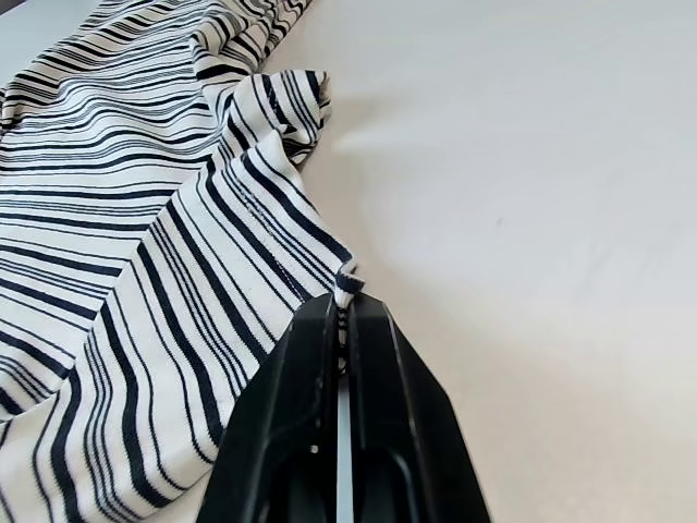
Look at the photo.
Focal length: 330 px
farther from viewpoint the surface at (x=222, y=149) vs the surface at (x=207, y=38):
surface at (x=207, y=38)
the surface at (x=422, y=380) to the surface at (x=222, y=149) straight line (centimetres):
14.2
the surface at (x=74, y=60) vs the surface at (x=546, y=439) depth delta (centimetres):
18.8
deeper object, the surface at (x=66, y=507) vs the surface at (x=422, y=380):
surface at (x=66, y=507)
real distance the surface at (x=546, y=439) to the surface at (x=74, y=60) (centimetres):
40.6
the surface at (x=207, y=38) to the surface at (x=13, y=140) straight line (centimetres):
17.2
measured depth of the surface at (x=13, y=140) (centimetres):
24.2
